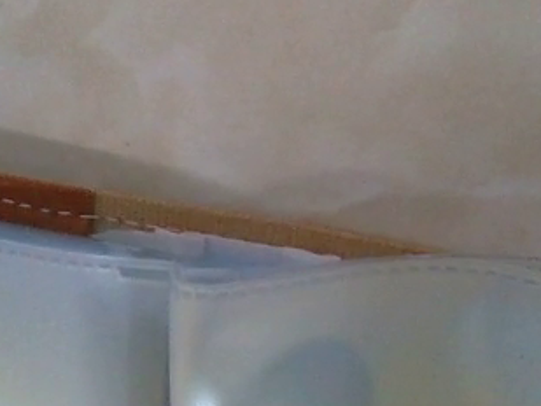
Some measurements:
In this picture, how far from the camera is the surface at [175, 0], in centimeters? The surface at [175, 0] appears at a camera distance of 9.3 cm.
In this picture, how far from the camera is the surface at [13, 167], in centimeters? The surface at [13, 167] appears at a camera distance of 10.5 cm.
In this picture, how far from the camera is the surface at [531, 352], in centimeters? The surface at [531, 352] appears at a camera distance of 7.3 cm.
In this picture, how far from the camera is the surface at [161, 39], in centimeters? The surface at [161, 39] appears at a camera distance of 9.4 cm.
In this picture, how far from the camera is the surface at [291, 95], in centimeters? The surface at [291, 95] appears at a camera distance of 8.8 cm.
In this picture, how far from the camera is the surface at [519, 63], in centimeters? The surface at [519, 63] appears at a camera distance of 7.8 cm.
